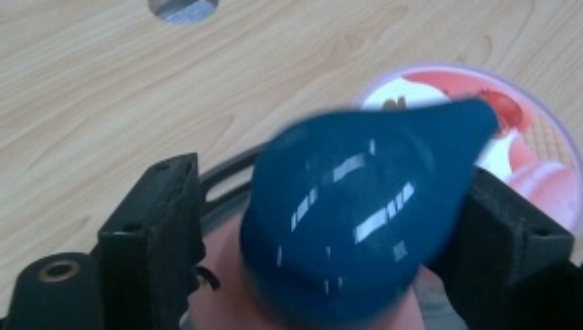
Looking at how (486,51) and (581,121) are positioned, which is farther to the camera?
(486,51)

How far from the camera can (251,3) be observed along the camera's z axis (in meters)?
0.318

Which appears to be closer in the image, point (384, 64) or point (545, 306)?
point (545, 306)

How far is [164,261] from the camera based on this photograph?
0.254 ft

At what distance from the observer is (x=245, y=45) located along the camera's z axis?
0.295 meters

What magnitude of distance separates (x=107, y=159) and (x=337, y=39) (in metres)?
0.169

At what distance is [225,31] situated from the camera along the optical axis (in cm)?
30.0

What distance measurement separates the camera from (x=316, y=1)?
1.065 feet

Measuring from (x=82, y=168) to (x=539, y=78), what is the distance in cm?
29.4

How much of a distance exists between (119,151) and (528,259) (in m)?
0.218

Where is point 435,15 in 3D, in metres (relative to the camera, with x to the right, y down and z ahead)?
(0.104, -0.109, 0.328)

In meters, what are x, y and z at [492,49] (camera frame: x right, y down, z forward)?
(0.139, -0.080, 0.314)

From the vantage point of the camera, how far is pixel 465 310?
0.089m

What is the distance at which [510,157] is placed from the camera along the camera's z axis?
0.575 feet

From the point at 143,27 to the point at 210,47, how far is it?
49 mm

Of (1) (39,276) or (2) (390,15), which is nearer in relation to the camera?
(1) (39,276)

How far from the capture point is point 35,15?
0.294 metres
